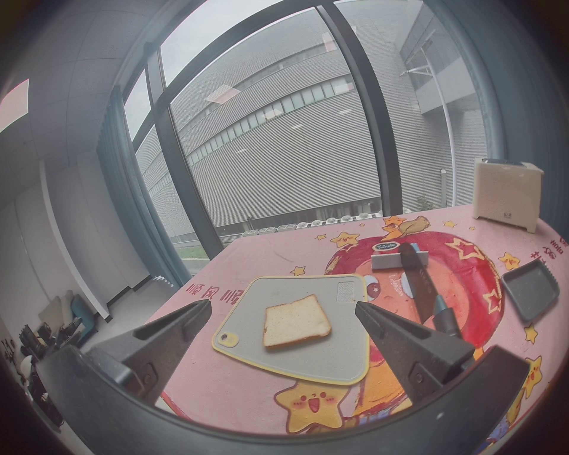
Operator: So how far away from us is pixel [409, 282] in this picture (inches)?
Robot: 8.2 inches.
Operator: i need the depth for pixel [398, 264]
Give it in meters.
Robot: Its depth is about 0.246 meters.
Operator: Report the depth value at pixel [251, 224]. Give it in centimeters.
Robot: 120.3 centimeters, roughly.
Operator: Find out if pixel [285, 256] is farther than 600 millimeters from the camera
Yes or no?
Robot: no
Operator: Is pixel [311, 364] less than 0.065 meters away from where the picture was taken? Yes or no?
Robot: no
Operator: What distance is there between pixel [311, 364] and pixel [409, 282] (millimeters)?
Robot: It comes to 202 millimeters.
